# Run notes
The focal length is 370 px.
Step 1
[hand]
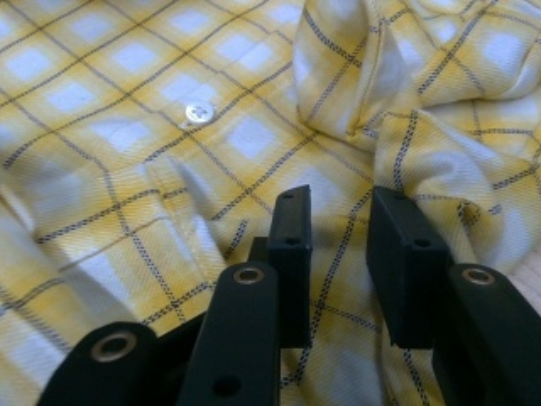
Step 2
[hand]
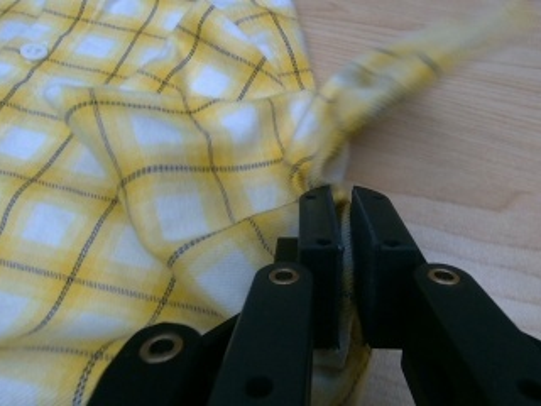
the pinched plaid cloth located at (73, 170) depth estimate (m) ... 0.136
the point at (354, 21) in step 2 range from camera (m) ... 0.191
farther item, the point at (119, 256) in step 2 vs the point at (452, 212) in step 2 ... point at (452, 212) in step 2
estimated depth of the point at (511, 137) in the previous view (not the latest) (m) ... 0.120
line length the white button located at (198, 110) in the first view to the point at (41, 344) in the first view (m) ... 0.086
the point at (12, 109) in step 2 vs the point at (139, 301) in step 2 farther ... point at (12, 109) in step 2
